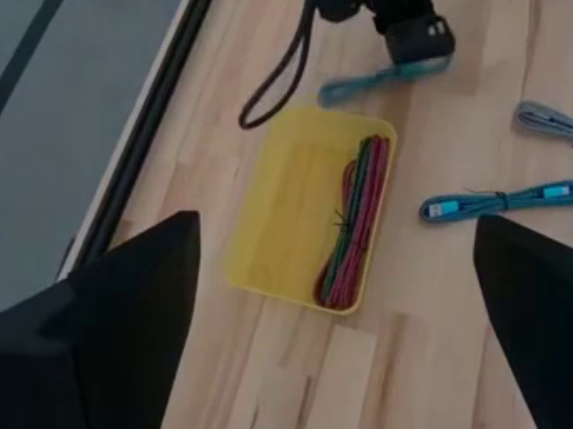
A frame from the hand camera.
is the yellow tray at (283, 242) on the gripper's right side
(Y/N)
N
The yellow tray at (283, 242): how far in front of the fingers, along the direction the hand points, in centimeters? Use a full sentence.
The remaining forward travel before the fingers are even with the yellow tray at (283, 242) is 39.0 centimeters.
